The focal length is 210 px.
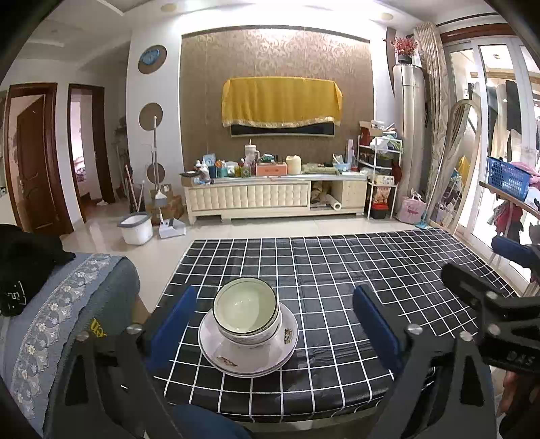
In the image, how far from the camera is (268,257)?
0.623 meters

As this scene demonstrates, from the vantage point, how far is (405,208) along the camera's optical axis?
176.9cm

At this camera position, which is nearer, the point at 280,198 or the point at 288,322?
the point at 288,322

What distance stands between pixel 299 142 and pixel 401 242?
1548mm

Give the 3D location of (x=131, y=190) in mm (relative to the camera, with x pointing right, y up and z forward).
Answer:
(-1425, 362, 1708)

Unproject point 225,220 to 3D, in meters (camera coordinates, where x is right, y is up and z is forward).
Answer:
(-0.440, 0.059, 1.896)

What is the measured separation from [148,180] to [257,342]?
2.223 meters

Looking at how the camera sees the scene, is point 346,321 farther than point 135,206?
No

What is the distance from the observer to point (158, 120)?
5.517 ft

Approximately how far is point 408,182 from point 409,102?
2.746ft

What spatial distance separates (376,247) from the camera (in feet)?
2.159

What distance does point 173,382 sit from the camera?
0.833 ft

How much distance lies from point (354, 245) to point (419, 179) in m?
1.747

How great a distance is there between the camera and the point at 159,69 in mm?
1433

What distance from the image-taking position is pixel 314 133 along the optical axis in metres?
1.855

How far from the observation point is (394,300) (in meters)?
0.426

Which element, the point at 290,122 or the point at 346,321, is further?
the point at 290,122

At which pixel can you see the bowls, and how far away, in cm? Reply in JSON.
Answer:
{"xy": [246, 311], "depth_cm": 30.8}
